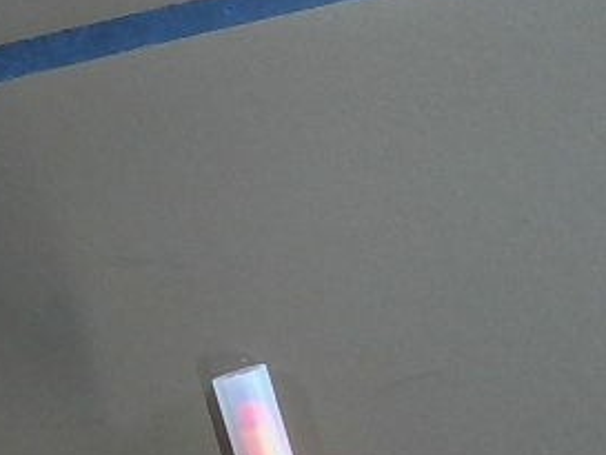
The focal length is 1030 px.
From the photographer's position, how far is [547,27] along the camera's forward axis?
0.302 metres

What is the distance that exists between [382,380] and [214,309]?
0.169 feet

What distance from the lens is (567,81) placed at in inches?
11.90

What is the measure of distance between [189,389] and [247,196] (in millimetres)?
57

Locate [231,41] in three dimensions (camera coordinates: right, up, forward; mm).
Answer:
(-20, 53, 293)

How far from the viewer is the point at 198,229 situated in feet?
0.952

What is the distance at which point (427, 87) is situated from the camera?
298 mm

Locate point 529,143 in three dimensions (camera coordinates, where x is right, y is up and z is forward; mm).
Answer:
(64, 24, 300)

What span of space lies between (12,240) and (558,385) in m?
0.159

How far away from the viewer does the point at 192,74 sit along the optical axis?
29.2 cm

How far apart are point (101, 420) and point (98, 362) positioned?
1.6 cm

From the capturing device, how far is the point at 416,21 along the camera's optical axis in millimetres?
299

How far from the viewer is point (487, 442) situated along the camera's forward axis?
296 mm

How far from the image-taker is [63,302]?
0.286 meters

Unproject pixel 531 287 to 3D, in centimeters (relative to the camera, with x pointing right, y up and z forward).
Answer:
(6.4, -1.7, 29.9)

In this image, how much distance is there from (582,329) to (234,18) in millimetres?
132

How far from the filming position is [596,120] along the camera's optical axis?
30.3 centimetres
